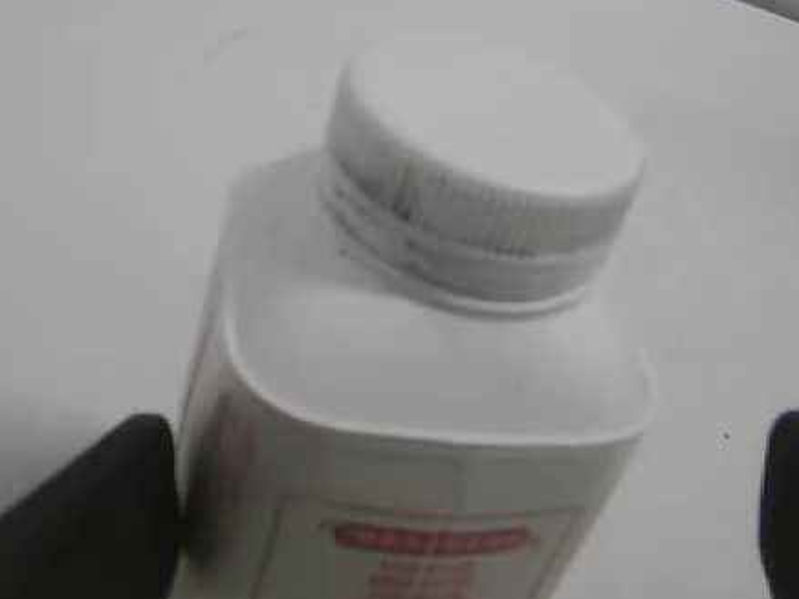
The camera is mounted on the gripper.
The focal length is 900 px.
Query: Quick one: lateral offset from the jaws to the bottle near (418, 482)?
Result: Best guess: 0.006 metres left.
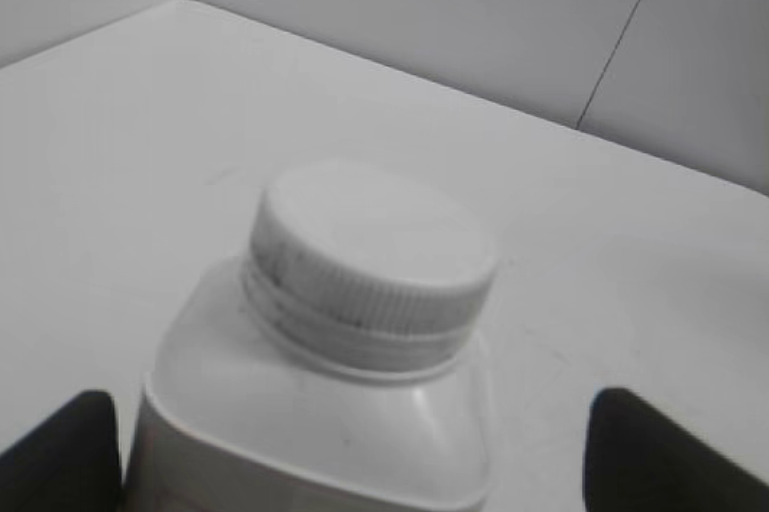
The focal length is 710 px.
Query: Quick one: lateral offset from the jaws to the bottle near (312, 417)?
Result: Best guess: 0.006 metres left.
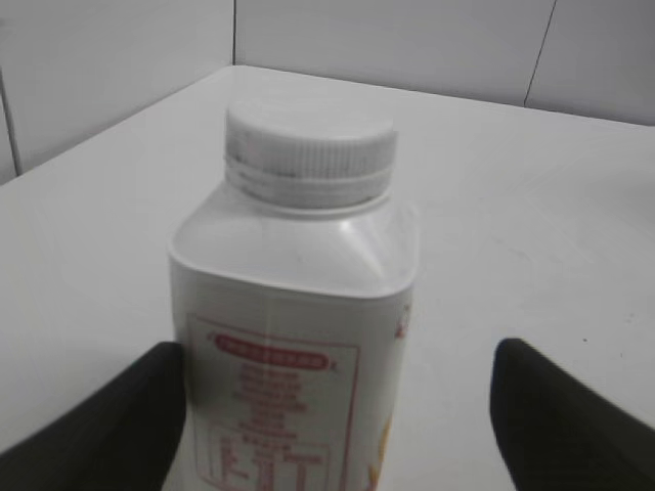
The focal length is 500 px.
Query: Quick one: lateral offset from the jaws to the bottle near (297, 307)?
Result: Best guess: 0.009 metres left.
